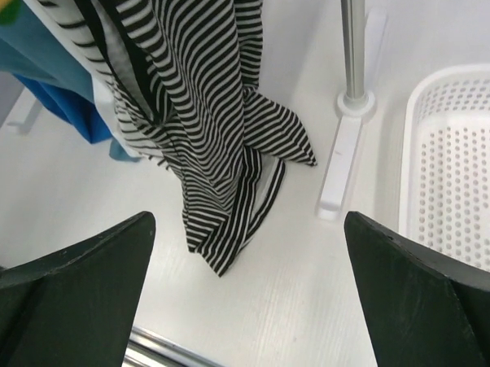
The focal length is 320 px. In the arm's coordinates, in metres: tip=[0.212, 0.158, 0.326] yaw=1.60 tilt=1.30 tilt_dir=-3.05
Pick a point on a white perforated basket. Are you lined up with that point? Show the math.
White perforated basket: pixel (458, 183)
Where the gripper would land, going straight down: (304, 282)
Gap right in the picture ≈ 0.214 m
Gap up in the picture ≈ 0.121 m
Picture right, in the arm's axes = (cos(yaw), sin(yaw)) = (cos(1.60), sin(1.60)) = (-0.029, 1.000)
Picture up, in the arm's axes = (-sin(yaw), cos(yaw)) = (-1.000, -0.029)
Move = gap right * picture right + gap up * picture up = 0.214 * (-0.029, 1.000) + 0.121 * (-1.000, -0.029) = (-0.127, 0.210) m
New position = tip + move = (0.212, 0.158) + (-0.127, 0.210) = (0.085, 0.368) m
Distance to move = sqrt((-0.127)^2 + 0.210^2) = 0.245 m
Lined up (within 0.02 m)? 0.245 >= 0.02, so no
